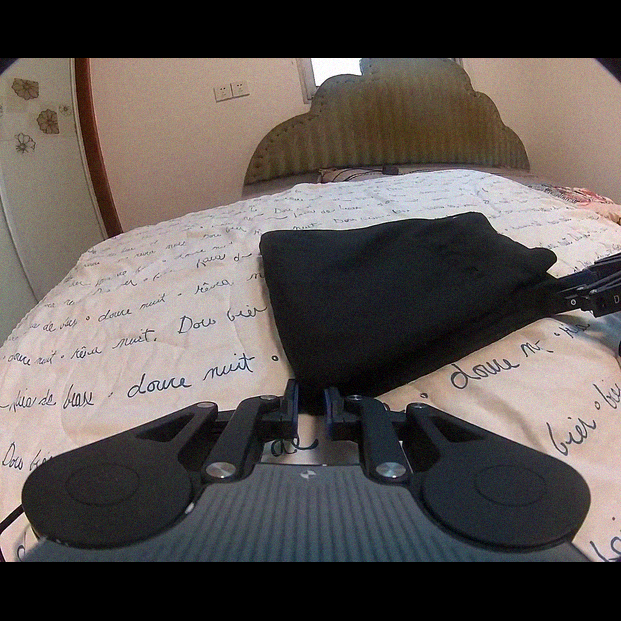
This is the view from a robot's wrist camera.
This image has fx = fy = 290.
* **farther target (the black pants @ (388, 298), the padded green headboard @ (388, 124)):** padded green headboard
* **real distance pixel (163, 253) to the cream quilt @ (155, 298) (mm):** 163
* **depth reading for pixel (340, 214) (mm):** 448
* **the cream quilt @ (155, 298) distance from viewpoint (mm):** 287
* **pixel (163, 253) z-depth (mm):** 416
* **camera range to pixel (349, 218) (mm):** 421
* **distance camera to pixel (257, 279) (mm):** 290
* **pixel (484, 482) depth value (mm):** 50
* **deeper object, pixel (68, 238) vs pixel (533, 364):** pixel (68, 238)
